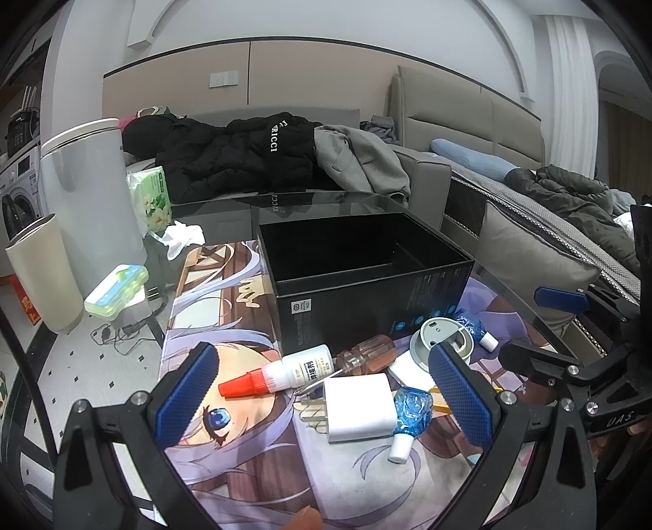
### Pick the nearer of point 124,386 and point 261,192.
Looks like point 124,386.

### Work out how far point 189,192 is from the camera's viewpoint.
Maybe 74.1 centimeters.

### is point 349,425 nearer to camera compared to point 277,345
(Y/N)
Y

### Where along the depth axis is point 402,376, counting from the camera?
Depth: 17.6 centimeters.

### please estimate depth for point 218,86
Looks like 106.6 centimeters.

### How far from point 402,376 is point 218,86?
Looks like 161.1 centimeters.

### Measure how far point 124,386 and point 349,425 are from each other.
I'd say 18.6 centimeters.

